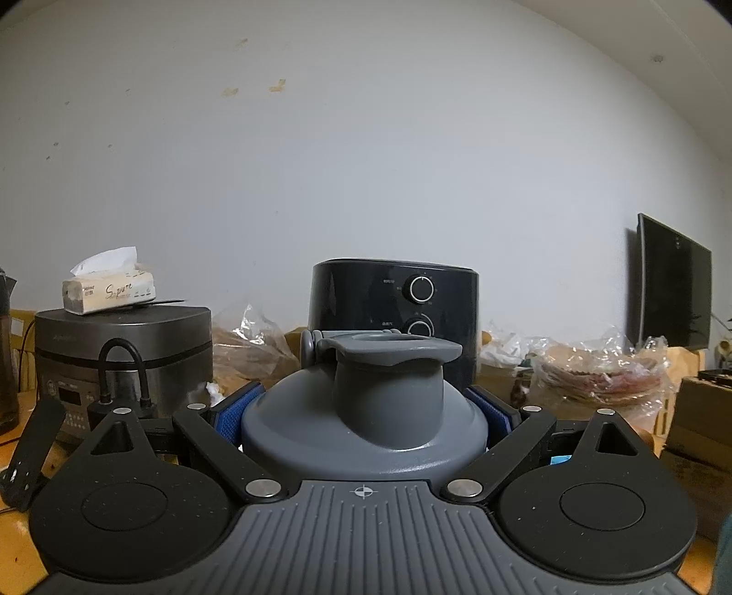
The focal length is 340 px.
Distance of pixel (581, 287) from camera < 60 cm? No.
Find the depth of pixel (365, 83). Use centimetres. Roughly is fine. About 87 cm.
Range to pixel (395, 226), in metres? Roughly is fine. About 0.91 m.
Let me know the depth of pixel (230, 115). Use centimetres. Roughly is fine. About 80 cm.
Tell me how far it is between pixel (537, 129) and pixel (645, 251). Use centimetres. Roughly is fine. About 66 cm.
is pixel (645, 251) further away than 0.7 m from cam Yes.
